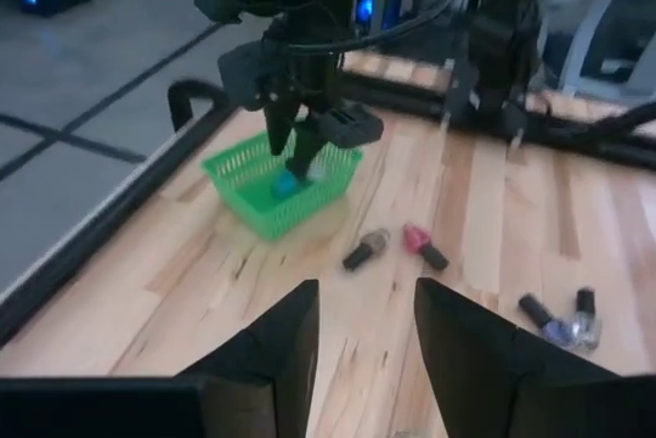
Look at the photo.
**What distance is the green basket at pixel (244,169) from the camera at (centimetres)? A rough figure will do.**
47 cm

**my fingertips and the dark cap at pixel (584,296): how far apart (centimetres)? A rough figure will do.**
37 cm

**Left of the end effector or right of it, where's the green basket?**
Left

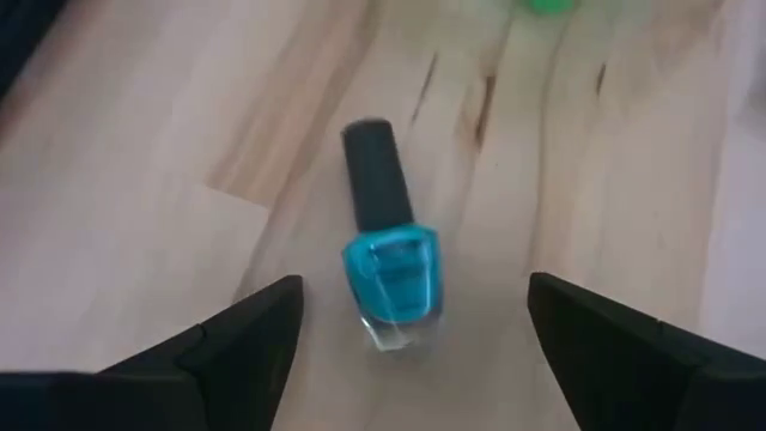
**What distance is the teal bottle at pixel (391,258) from the camera at (centimetres)? A rough figure will do.**
10 cm

**my fingertips and the dark cap: how far apart (centimetres)? A rough figure will do.**
3 cm

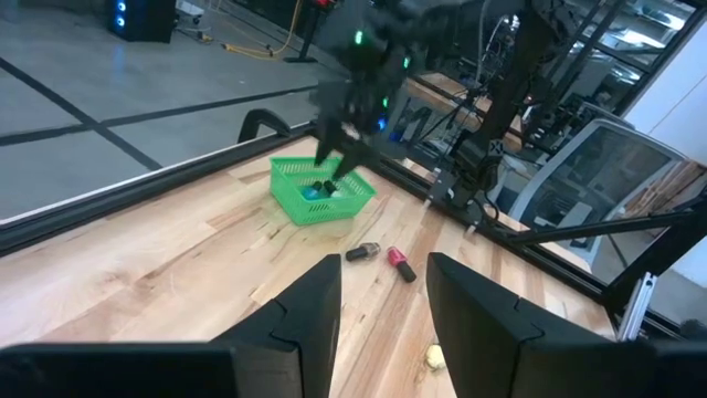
**What distance is the green basket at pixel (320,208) from the camera at (centimetres)? A rough figure will do.**
53 cm

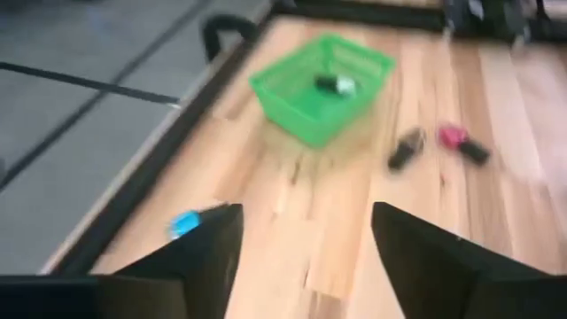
**What distance is the green basket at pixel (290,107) from the camera at (centimetres)? A rough figure will do.**
31 cm

